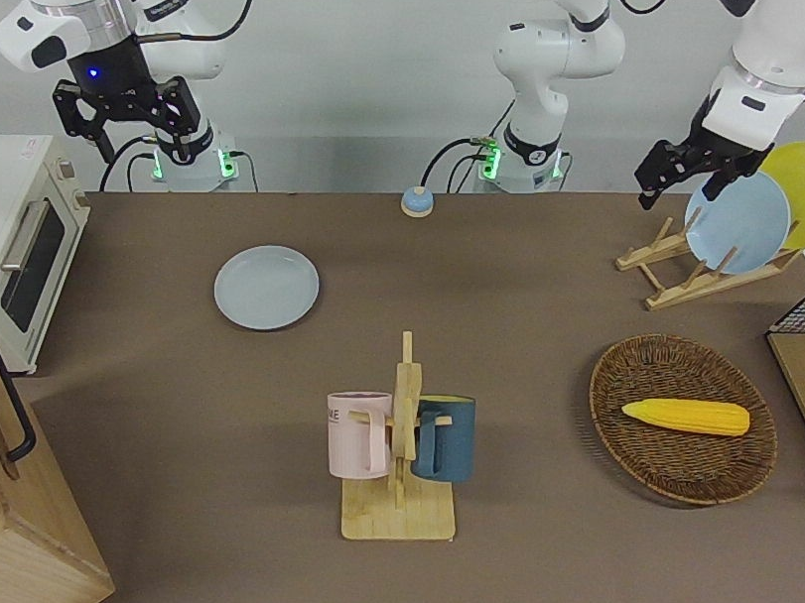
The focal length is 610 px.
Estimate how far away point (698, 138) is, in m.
0.685
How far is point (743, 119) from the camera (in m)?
0.594
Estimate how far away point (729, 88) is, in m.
0.607
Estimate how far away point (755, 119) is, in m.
0.592
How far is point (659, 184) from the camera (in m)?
0.739
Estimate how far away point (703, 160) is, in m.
0.709
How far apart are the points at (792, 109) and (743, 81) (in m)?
0.053
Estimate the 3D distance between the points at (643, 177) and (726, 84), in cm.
14.7
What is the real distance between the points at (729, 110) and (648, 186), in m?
0.144
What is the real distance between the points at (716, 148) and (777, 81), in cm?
9.6
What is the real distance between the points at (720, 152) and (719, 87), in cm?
8.3
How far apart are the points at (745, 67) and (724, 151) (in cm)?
10.0
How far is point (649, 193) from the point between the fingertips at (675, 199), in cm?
6.4
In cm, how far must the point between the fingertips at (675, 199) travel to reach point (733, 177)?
6.8
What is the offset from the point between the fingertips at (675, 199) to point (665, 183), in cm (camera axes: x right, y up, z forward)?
-4.2, 0.9, -5.9
